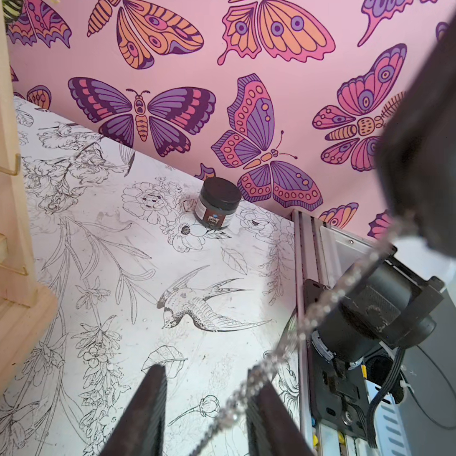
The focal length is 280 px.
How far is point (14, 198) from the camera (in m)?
0.212
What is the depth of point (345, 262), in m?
0.543
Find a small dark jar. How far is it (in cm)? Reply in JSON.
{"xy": [219, 196], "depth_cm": 46.7}
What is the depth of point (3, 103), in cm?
17.7
